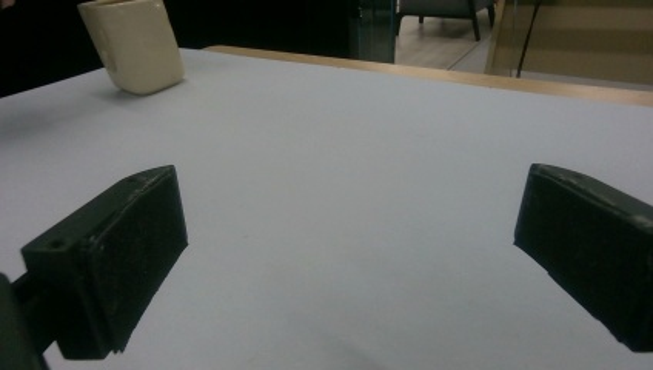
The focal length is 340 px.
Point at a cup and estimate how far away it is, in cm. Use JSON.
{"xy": [131, 45], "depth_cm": 40.4}
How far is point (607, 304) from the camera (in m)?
0.067
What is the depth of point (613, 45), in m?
1.185
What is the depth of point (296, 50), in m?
1.538
